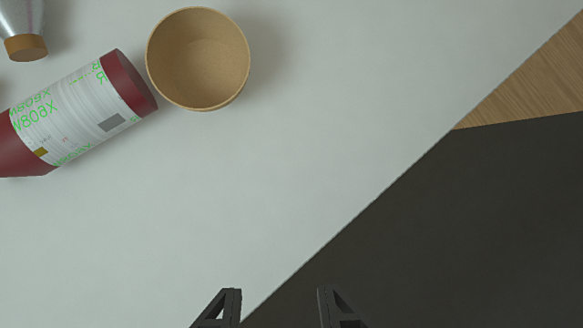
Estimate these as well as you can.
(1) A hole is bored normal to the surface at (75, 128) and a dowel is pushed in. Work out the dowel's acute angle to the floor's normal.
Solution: Approx. 34°.
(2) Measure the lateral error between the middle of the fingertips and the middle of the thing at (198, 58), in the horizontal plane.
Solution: Approx. 5.4 inches.
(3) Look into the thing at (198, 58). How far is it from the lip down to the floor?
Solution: Approx. 2.2 inches.
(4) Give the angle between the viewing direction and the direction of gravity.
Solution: Approx. 5°.
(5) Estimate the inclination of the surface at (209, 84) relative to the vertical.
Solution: Approx. 90°.
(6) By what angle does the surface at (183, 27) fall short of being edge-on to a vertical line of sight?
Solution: Approx. 10°.
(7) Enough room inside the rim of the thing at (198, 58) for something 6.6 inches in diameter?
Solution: No.
